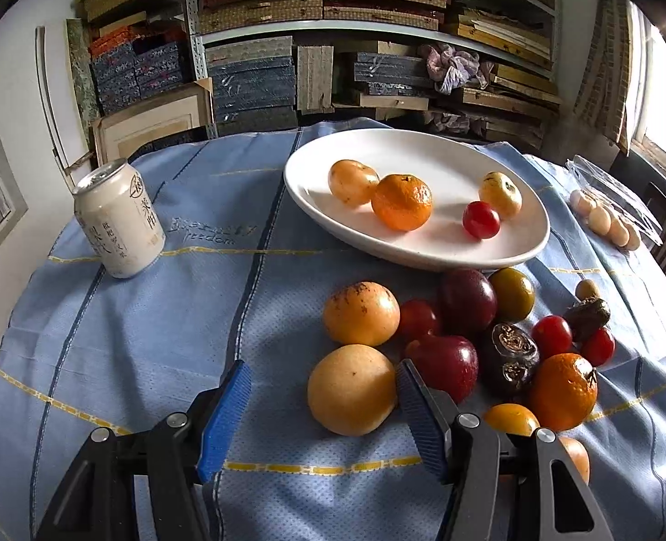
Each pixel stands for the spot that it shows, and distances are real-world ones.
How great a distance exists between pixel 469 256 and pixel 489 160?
177mm

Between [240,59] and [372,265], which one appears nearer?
[372,265]

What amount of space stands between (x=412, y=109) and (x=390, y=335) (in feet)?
4.547

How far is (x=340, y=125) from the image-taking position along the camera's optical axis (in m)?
0.438

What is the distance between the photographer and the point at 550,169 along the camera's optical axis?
0.414m

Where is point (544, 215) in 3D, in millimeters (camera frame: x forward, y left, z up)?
(208, -197, 56)

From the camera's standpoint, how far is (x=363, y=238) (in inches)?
6.67

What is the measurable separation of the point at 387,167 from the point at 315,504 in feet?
1.051

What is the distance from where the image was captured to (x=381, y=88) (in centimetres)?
111.7

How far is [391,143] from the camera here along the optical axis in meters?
0.329

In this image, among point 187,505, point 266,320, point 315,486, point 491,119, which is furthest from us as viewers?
point 491,119

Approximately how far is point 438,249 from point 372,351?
4.52 inches

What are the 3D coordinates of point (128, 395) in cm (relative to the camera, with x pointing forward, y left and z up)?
(12.5, 12.4, -7.3)

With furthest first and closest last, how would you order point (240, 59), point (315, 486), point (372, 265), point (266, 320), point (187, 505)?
point (240, 59)
point (372, 265)
point (266, 320)
point (315, 486)
point (187, 505)

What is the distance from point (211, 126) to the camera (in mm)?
1073

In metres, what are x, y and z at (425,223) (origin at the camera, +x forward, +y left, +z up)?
(0.231, -0.079, 0.041)

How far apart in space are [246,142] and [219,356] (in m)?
0.373

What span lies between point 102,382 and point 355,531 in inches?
6.93

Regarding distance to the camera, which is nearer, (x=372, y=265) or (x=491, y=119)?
(x=372, y=265)

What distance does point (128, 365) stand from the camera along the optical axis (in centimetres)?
13.9

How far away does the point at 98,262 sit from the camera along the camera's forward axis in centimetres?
21.0

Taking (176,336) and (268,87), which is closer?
(176,336)

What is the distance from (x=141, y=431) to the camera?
0.365 ft
